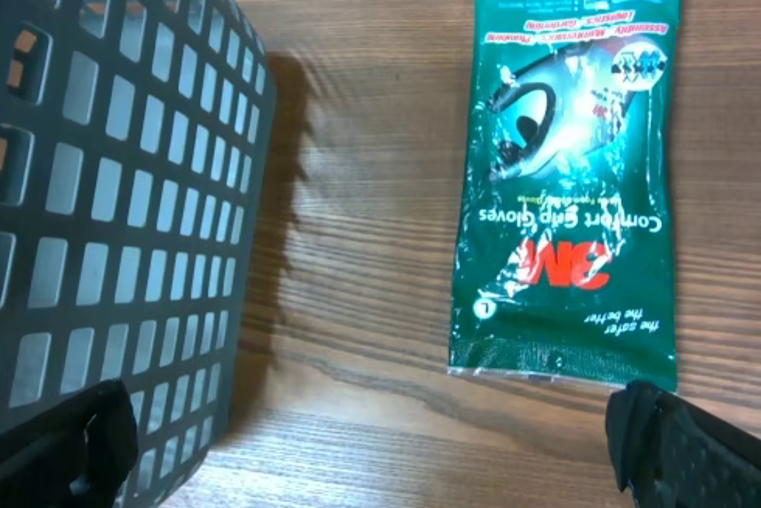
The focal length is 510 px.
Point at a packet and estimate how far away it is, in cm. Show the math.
Pixel: (566, 249)
Edges: (466, 168), (665, 171)
Size in pixels = sqrt((665 - 466)^2 + (171 - 168)^2) = 199 px
Physical size: about 12.8 cm
Distance = focal length * physical size / size in pixels = 510 * 12.8 / 199 = 32.8 cm
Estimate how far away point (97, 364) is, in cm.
22.1
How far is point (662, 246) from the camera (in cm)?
31.8
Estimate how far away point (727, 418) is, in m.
0.311
